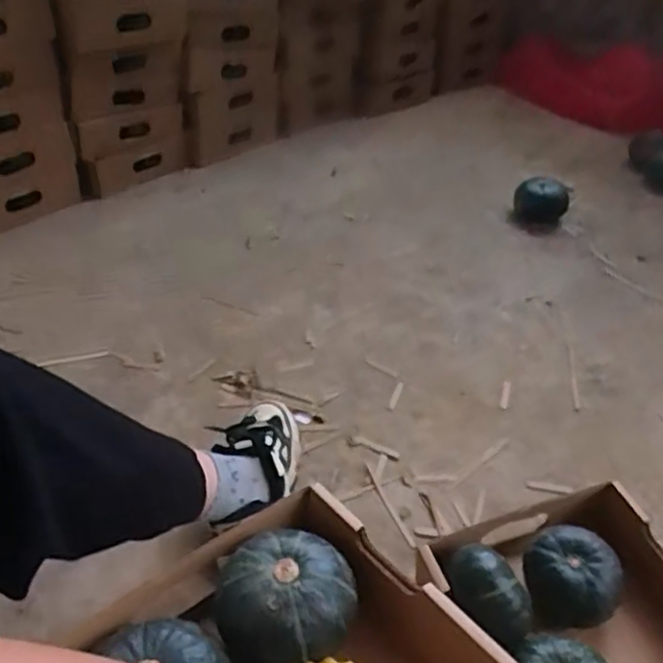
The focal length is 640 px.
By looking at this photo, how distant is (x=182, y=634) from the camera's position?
15.16 inches

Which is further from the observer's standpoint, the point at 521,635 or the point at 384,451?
the point at 384,451

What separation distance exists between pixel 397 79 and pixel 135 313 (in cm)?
105.5

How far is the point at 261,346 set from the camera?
3.279ft

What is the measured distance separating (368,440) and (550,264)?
594 millimetres

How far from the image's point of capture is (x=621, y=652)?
585 millimetres

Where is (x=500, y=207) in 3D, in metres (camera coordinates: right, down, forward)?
(0.362, -0.267, 1.373)

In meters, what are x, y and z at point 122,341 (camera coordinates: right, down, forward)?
(-0.360, 0.017, 1.107)

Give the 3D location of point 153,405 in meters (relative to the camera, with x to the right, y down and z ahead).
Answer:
(-0.253, 0.106, 0.912)

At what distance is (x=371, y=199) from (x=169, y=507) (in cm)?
95.0

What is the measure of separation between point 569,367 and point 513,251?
34.0cm

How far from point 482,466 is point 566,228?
27.00 inches

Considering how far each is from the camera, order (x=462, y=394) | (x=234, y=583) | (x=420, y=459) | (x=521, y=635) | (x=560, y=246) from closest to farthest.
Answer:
(x=234, y=583), (x=521, y=635), (x=420, y=459), (x=462, y=394), (x=560, y=246)

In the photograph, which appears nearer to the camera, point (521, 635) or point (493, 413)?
point (521, 635)

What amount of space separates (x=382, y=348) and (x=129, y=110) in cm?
73.7

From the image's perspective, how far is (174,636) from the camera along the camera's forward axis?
383 millimetres

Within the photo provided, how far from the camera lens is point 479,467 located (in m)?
0.843

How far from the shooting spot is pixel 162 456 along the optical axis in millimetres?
571

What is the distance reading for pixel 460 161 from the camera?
1.483m

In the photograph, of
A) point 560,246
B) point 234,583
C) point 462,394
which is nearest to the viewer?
point 234,583

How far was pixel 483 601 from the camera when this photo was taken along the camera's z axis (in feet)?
1.762

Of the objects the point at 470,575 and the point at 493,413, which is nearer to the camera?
the point at 470,575

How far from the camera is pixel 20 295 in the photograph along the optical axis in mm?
1105
